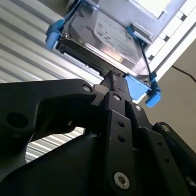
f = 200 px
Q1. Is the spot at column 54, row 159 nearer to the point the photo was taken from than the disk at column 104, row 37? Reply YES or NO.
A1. YES

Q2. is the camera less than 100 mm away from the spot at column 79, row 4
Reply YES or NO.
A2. NO

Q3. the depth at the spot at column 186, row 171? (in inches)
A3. about 4 in

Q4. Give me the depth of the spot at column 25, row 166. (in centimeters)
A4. about 6 cm

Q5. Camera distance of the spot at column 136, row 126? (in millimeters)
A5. about 102 mm

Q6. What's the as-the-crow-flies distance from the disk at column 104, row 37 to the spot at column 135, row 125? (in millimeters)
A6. about 136 mm

